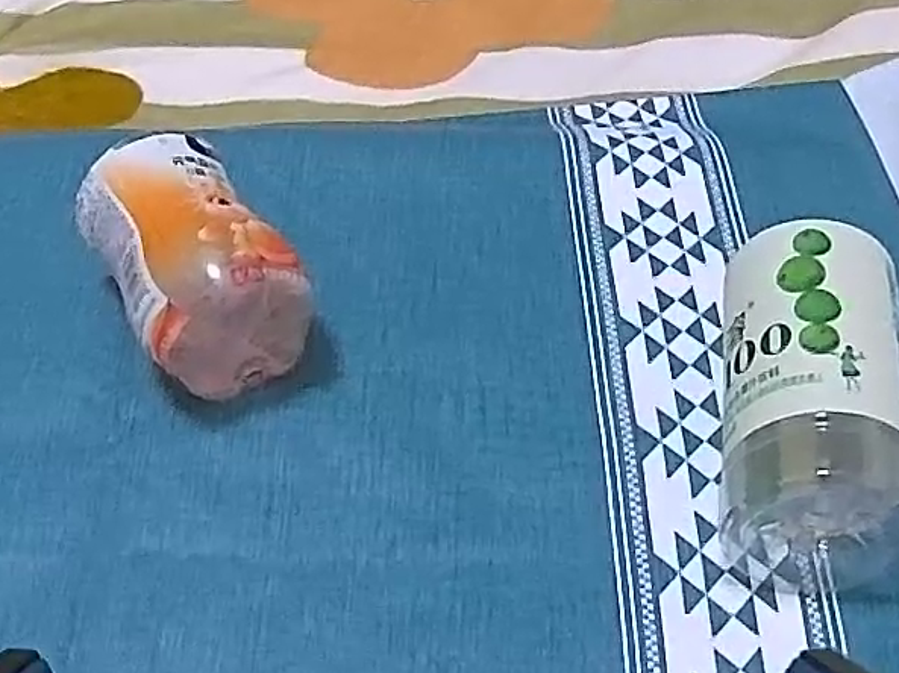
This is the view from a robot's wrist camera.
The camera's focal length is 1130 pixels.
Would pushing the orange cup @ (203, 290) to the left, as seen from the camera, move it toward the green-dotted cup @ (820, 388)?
no
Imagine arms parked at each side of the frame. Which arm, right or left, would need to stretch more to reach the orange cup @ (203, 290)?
right
